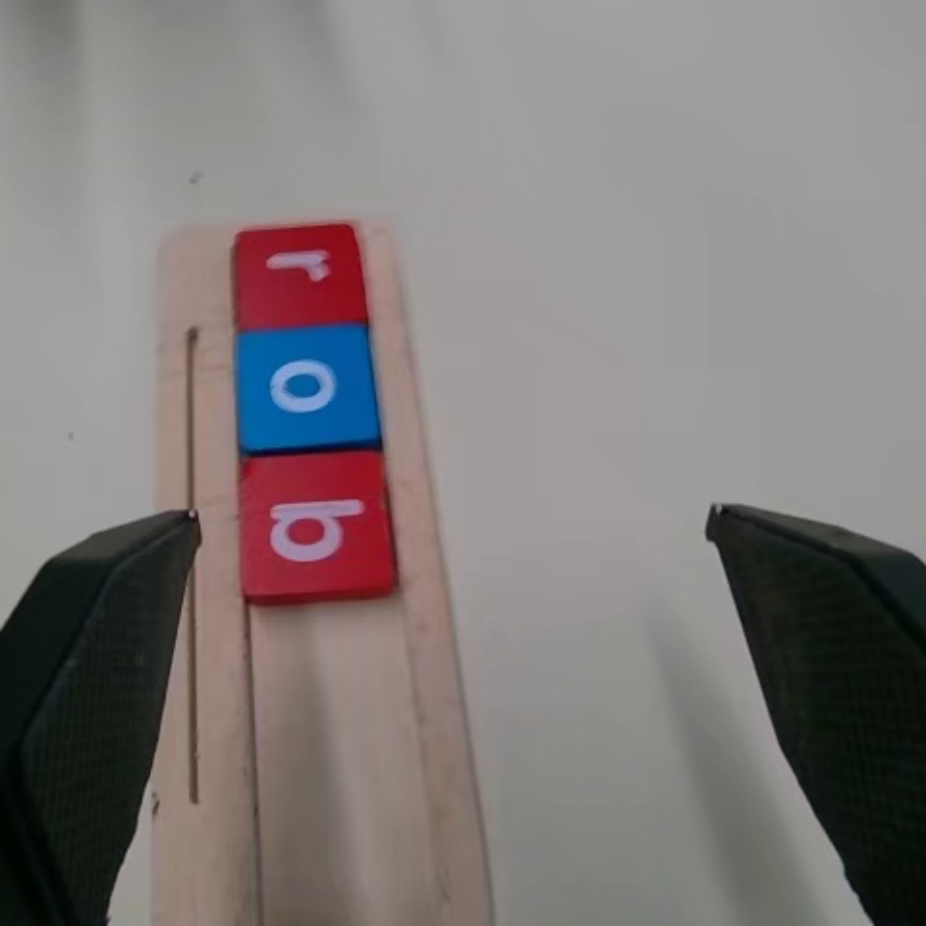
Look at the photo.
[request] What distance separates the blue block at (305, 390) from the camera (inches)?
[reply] 6.7 inches
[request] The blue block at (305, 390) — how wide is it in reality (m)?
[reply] 0.031 metres
